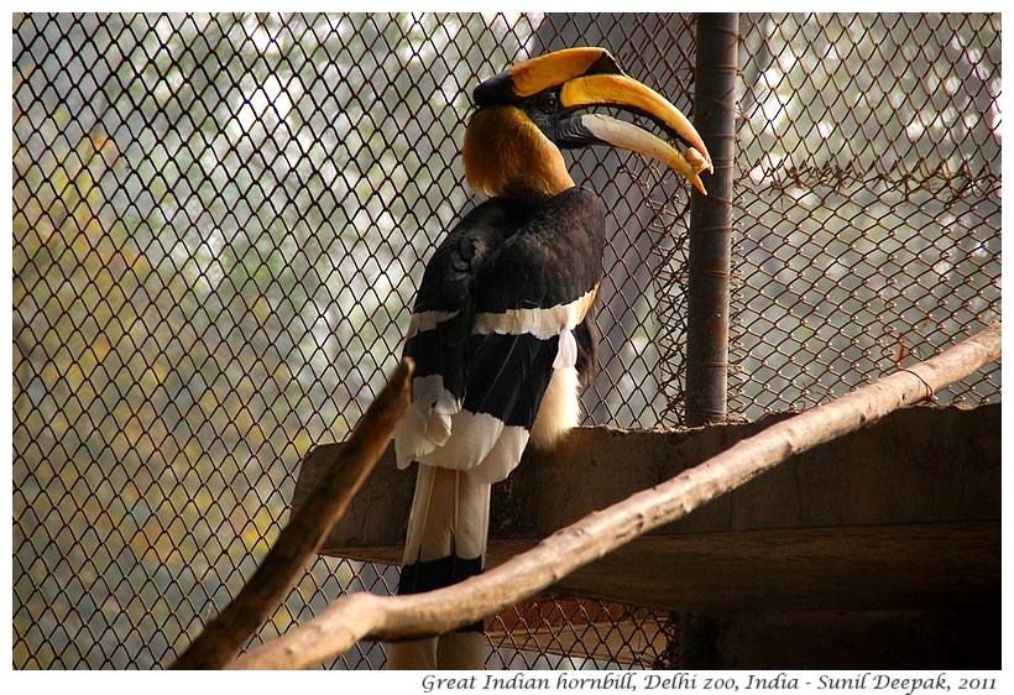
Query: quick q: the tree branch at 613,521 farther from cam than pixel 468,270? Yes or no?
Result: no
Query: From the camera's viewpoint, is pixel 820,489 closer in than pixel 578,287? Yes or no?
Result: yes
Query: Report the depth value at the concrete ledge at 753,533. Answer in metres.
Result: 2.7
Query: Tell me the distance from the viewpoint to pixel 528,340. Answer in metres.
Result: 2.9
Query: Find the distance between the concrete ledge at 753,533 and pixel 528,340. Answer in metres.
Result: 0.5
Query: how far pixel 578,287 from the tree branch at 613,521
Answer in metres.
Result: 1.0
